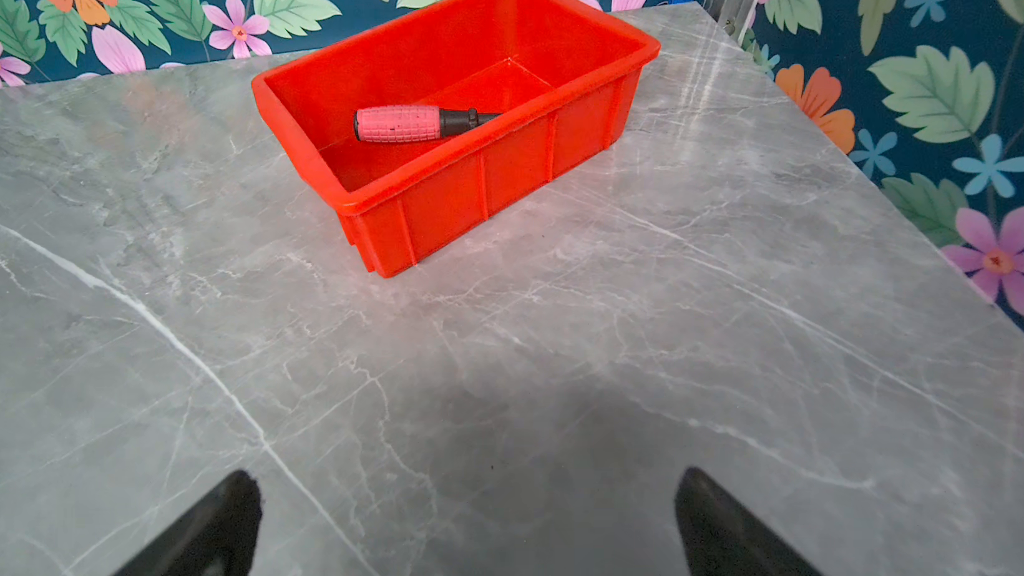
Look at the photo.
Q: From this photo, how wide is the bright red rectangular plastic bin at (452, 200)?
A: Looks like 137 millimeters.
Q: Of the two, the bright red rectangular plastic bin at (452, 200) and the small screwdriver at (405, 123), which is closest to the camera?
A: The nearer one is the bright red rectangular plastic bin.
Q: Please determine how far apart the small screwdriver at (405, 123) and the bright red rectangular plastic bin at (452, 200) are.
A: Roughly 80 millimeters in a straight line.
